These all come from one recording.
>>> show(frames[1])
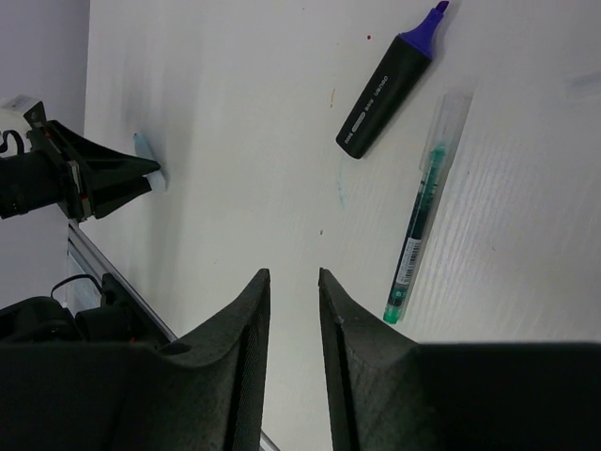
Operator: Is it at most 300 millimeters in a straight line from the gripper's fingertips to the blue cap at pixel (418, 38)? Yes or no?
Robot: Yes
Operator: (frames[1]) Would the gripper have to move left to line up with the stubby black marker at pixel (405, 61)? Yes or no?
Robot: No
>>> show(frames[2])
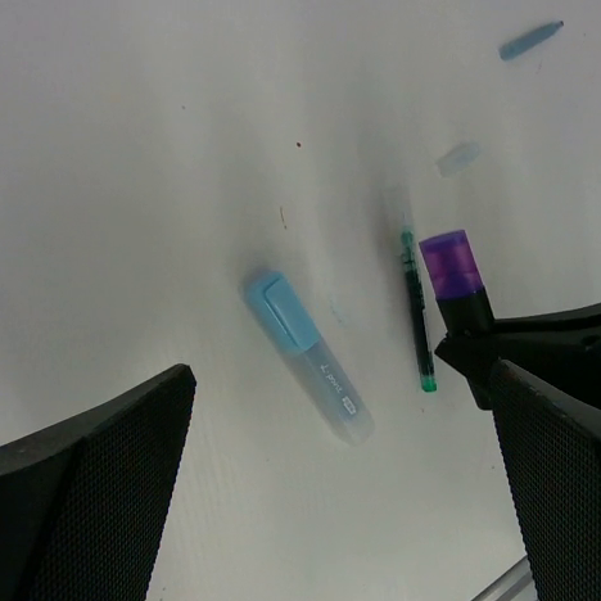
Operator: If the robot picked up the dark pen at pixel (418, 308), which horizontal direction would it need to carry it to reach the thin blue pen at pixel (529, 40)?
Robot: right
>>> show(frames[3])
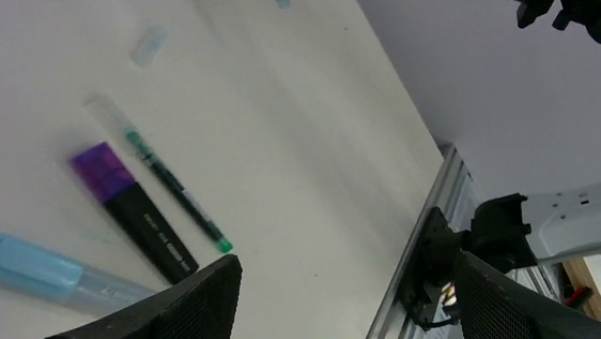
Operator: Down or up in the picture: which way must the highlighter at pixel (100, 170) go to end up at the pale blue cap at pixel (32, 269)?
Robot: down
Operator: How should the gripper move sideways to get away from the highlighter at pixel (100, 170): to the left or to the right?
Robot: right
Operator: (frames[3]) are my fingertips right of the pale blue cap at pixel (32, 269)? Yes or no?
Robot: Yes
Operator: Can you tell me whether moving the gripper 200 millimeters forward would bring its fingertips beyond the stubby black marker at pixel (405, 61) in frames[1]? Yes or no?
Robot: Yes
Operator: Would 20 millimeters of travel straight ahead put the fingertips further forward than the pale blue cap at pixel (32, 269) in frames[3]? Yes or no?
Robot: No
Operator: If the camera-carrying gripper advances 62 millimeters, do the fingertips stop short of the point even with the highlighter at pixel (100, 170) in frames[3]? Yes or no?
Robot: Yes
